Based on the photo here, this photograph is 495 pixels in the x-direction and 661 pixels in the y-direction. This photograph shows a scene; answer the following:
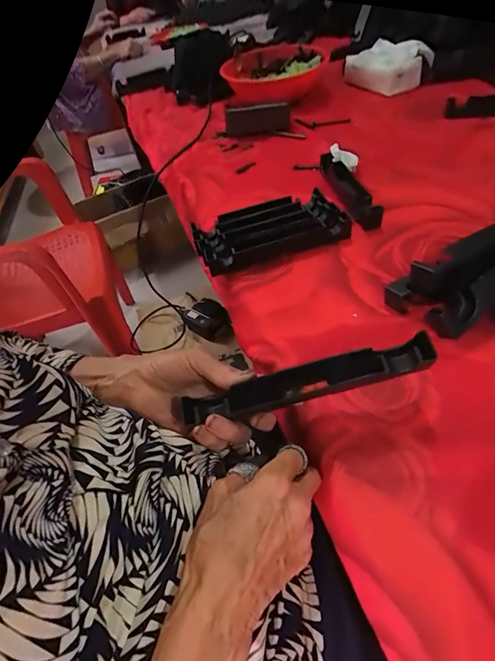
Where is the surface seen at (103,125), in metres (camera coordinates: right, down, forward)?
(-0.562, -0.797, 1.474)

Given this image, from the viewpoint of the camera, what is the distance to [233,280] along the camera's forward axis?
19.33 inches

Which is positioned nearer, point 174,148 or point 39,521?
point 39,521

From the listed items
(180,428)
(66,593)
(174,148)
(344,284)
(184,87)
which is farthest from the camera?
(184,87)

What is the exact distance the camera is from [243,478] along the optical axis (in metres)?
0.288

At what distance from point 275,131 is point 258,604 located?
757mm

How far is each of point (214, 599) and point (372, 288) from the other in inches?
13.62

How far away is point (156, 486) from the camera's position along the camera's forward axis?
25.7 cm

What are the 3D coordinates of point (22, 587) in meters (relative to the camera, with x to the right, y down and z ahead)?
(-0.105, 0.120, 0.177)

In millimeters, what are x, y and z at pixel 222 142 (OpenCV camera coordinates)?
(-49, -379, 762)

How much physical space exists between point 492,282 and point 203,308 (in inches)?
22.60

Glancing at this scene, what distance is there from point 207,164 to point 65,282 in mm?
341

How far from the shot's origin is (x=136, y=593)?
219 millimetres

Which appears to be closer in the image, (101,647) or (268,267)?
(101,647)

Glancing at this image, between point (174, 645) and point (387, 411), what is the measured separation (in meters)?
0.225

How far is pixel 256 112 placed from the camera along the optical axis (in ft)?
2.545

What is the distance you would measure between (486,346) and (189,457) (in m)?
0.296

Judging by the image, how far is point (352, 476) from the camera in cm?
29.2

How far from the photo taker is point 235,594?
0.223 meters

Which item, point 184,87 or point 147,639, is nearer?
point 147,639

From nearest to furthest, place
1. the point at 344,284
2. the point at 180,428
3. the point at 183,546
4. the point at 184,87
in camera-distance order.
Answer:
the point at 183,546 < the point at 180,428 < the point at 344,284 < the point at 184,87

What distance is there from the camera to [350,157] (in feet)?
1.939

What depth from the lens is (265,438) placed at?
419 mm
